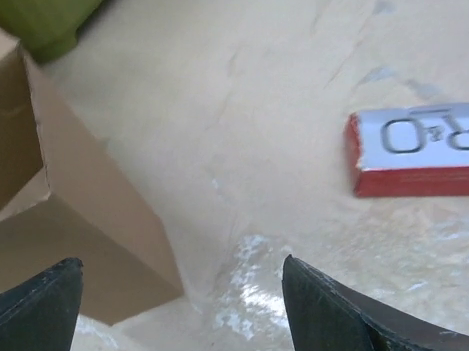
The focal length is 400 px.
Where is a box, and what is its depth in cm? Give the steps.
Position in the image: (432, 149)
Edge pixels: (420, 107), (422, 195)
Size in pixels = √((422 - 420)² + (195 - 107)²) = 88 px
Actual size ≈ 5.9 cm
Depth = focal length × actual size / size in pixels = 400 × 5.9 / 88 = 26.8 cm
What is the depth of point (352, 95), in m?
0.315
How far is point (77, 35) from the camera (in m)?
0.410
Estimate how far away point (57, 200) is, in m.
0.136
